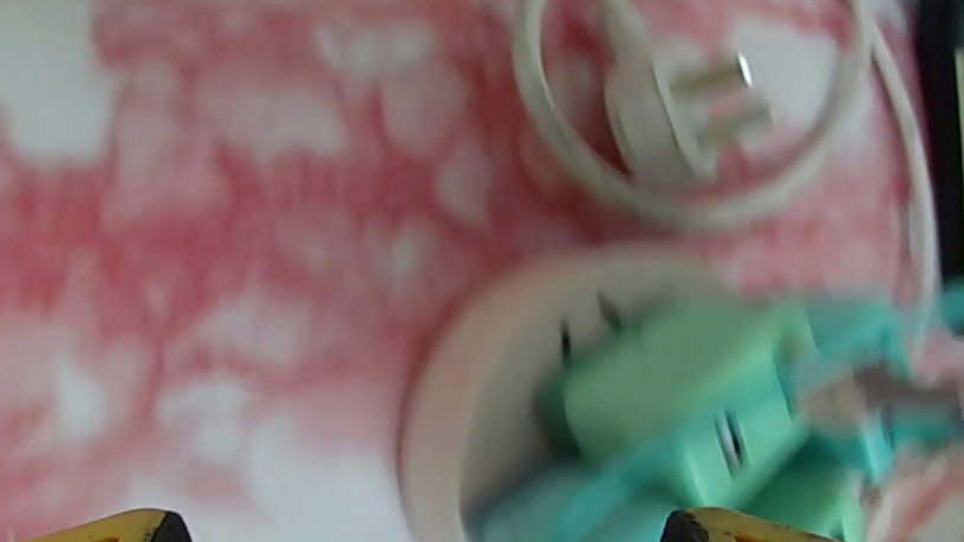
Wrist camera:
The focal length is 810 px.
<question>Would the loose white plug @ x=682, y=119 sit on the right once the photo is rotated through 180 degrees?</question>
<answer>no</answer>
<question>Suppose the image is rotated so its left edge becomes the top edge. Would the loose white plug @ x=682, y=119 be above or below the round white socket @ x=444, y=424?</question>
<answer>below</answer>
